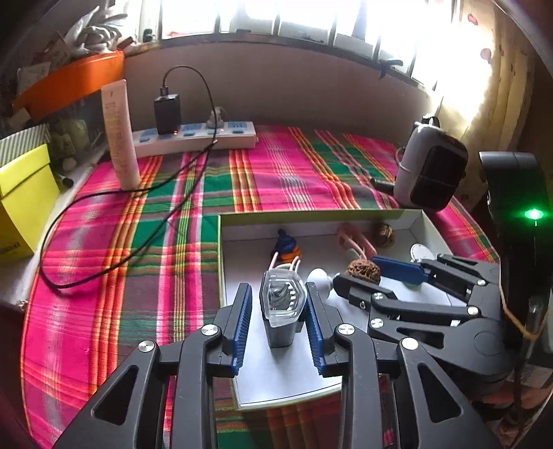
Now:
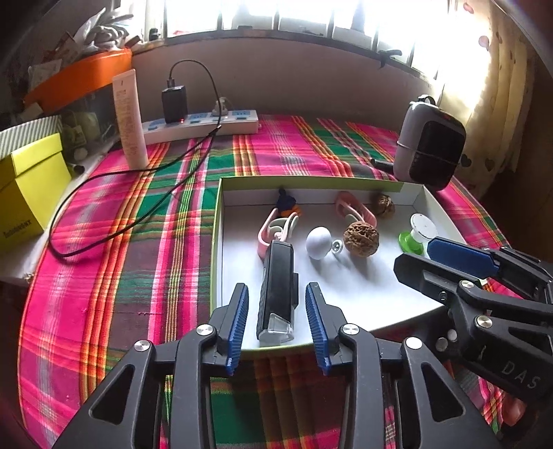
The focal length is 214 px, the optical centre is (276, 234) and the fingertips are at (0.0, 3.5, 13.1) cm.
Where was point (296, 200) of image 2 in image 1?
[296, 239]
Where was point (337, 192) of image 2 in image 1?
[338, 224]
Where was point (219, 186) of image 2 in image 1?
[218, 220]
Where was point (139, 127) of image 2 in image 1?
[130, 143]
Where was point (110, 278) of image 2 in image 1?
[109, 317]
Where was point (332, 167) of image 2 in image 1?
[333, 190]
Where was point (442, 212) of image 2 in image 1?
[438, 237]
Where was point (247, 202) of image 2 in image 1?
[246, 237]
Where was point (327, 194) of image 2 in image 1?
[328, 226]
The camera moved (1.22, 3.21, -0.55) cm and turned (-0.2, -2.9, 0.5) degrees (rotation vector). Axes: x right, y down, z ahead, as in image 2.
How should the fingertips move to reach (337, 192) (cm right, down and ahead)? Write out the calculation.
Match in image 1: (338, 224)
Lens distortion: too large to triangulate
Depth ≈ 21.0 cm
Right of the camera ≈ 6.3 cm
Down from the camera ≈ -4.3 cm
From the fingertips = (right, down, depth) − fingertips = (6.3, -4.3, 21.0) − (0.0, 3.5, 13.1) = (6.3, -7.8, 7.9) cm
If I closed now, would that point be between the fingertips? no
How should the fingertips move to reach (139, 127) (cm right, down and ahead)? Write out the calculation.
Match in image 1: (130, 143)
Lens distortion: too large to triangulate
Depth ≈ 21.3 cm
Right of the camera ≈ -18.2 cm
Down from the camera ≈ -14.2 cm
From the fingertips = (right, down, depth) − fingertips = (-18.2, -14.2, 21.3) − (0.0, 3.5, 13.1) = (-18.2, -17.7, 8.2) cm
If I closed now, would that point be between the fingertips? no
